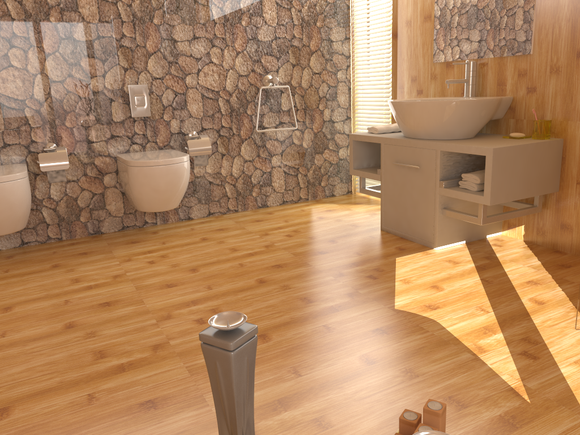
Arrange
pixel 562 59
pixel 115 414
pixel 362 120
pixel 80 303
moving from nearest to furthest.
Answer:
pixel 115 414 < pixel 80 303 < pixel 562 59 < pixel 362 120

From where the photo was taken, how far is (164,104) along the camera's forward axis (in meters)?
3.28

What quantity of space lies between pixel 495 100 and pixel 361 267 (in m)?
1.10

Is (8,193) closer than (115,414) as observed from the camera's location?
No

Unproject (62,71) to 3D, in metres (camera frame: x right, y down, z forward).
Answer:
(-1.34, -0.86, 2.96)

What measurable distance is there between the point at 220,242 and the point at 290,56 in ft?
4.98

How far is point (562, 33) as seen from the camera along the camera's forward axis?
2401 millimetres

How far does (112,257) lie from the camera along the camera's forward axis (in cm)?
280

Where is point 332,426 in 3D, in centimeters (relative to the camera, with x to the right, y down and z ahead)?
(11, 55, 133)

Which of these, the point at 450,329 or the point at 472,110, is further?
the point at 472,110

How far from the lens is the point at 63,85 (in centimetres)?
298

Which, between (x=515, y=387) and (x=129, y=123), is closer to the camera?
(x=515, y=387)

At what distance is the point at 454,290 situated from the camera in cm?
216

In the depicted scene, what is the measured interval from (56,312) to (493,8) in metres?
2.65

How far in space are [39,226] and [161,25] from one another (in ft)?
4.79

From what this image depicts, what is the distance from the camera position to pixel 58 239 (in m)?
3.14

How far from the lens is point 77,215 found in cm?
317

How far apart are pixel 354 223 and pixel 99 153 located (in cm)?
168

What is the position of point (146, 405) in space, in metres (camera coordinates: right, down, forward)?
(-0.41, 0.55, 1.45)

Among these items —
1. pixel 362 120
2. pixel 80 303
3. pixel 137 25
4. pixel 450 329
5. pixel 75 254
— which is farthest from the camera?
pixel 362 120

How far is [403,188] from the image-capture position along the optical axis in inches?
112

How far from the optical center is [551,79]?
2.49 meters

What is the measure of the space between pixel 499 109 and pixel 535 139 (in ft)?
0.95
